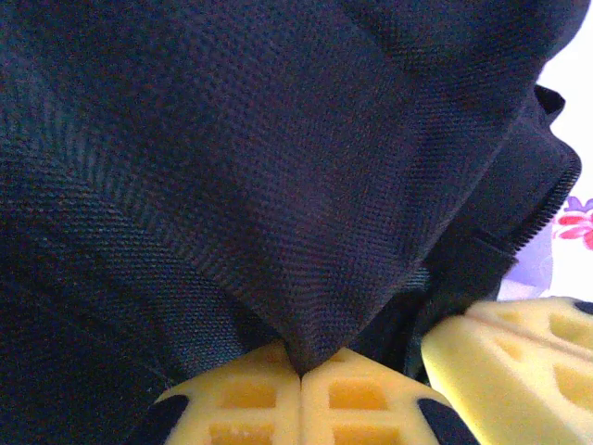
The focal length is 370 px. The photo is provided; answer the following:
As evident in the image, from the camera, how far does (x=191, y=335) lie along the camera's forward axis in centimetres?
8.5

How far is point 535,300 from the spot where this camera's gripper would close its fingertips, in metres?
0.064

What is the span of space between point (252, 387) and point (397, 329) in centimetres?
4.7

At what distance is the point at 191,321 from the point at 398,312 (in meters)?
0.054

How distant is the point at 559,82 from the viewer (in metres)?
0.576

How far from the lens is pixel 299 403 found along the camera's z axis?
0.203ft

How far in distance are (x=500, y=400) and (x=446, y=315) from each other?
2.4cm

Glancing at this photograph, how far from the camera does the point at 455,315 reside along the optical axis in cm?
9.4

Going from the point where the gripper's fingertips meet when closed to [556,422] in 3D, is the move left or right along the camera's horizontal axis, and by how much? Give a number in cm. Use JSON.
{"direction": "right", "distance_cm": 4.7}

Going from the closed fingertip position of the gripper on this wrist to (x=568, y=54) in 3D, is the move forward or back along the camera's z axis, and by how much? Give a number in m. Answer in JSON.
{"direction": "forward", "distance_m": 0.474}

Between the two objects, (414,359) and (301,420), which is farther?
(414,359)

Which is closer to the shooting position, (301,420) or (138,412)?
(301,420)

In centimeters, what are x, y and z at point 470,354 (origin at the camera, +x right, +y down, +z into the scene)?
(4.0, 3.1, 8.4)

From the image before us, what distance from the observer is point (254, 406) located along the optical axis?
0.227ft

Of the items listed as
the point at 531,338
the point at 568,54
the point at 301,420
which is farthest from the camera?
the point at 568,54

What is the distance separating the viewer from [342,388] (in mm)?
71

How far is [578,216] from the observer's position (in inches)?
21.87

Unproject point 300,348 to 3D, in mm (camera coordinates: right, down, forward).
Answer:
(1, 26, 75)

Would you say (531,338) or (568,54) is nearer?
(531,338)

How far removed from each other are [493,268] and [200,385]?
3.05 inches

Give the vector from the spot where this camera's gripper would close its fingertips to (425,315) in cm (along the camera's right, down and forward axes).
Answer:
(3.3, -0.5, 0.0)

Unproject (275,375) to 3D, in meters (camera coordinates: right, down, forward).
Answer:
(-0.004, 0.030, 0.072)

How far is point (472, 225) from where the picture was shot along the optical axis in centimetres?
10.0

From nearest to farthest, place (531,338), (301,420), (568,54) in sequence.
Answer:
(301,420)
(531,338)
(568,54)

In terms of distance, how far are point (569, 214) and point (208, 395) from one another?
666mm

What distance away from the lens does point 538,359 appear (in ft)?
0.257
